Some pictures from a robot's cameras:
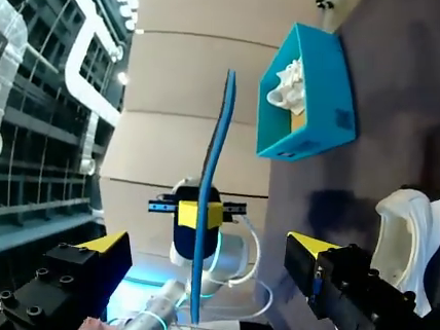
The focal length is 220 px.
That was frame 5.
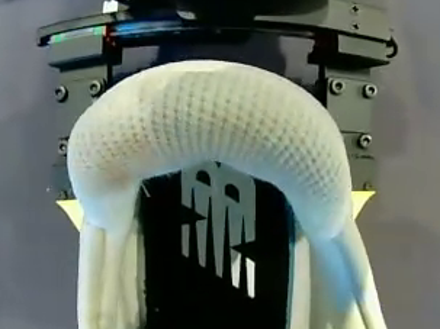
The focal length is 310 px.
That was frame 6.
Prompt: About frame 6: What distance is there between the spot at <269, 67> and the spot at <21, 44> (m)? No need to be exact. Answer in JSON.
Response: {"value_m": 0.2}

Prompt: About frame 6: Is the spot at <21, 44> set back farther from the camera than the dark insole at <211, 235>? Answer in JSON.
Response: {"value": true}

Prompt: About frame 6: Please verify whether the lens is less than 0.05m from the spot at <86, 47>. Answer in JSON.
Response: {"value": false}

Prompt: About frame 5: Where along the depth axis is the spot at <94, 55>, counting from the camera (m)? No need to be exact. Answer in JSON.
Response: {"value_m": 5.4}

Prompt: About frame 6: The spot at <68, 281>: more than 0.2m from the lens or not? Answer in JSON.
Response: {"value": false}

